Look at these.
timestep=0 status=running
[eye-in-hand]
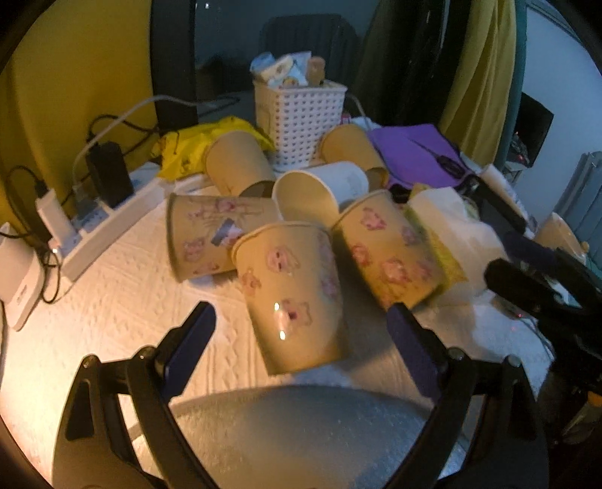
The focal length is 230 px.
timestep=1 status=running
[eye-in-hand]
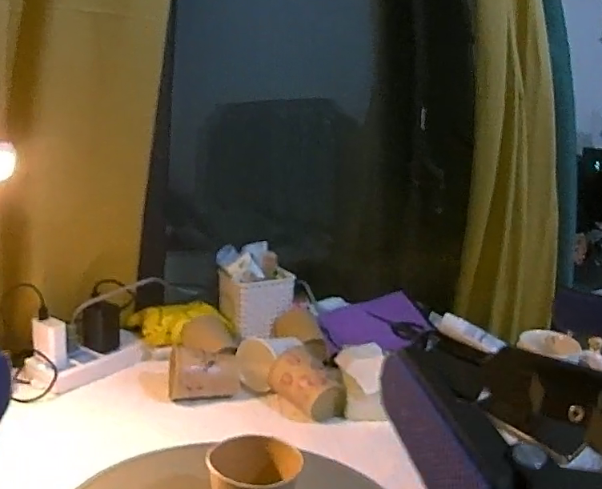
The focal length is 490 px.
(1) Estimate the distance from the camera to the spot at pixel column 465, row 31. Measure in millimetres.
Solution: 1304
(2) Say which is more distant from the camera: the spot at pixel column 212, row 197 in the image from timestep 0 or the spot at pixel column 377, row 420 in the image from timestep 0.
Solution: spot at pixel column 212, row 197 in the image from timestep 0
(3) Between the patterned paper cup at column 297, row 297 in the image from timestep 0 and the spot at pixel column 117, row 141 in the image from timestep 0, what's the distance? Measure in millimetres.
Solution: 275
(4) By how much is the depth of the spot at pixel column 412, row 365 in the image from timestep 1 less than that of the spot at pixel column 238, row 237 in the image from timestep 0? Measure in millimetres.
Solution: 49
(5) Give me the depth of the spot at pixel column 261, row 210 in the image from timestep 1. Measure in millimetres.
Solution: 1011
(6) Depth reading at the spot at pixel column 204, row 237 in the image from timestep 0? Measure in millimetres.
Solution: 149
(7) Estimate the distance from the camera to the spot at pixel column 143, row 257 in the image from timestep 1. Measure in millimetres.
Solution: 756
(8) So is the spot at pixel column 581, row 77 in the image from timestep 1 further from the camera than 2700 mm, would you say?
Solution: No
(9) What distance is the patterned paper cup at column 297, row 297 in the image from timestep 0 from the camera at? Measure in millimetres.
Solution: 121
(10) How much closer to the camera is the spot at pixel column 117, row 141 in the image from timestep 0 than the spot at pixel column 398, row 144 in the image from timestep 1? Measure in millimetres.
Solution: 1172
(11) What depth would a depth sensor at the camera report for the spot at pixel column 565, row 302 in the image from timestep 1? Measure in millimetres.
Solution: 208
